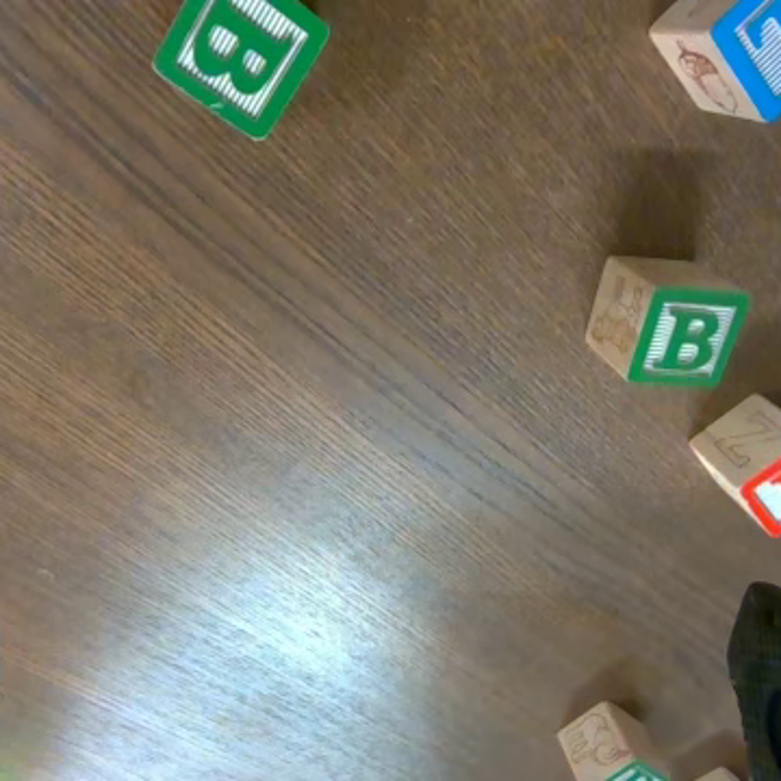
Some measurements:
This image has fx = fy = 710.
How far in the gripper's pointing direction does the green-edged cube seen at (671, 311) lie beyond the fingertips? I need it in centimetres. 12
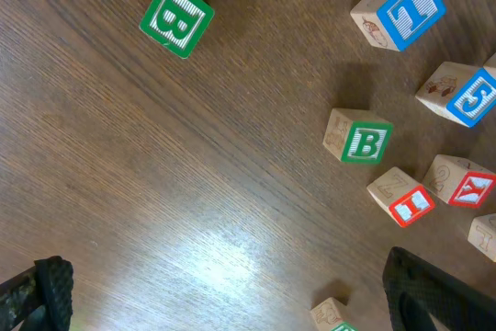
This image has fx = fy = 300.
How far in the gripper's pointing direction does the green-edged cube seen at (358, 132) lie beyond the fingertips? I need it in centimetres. 12
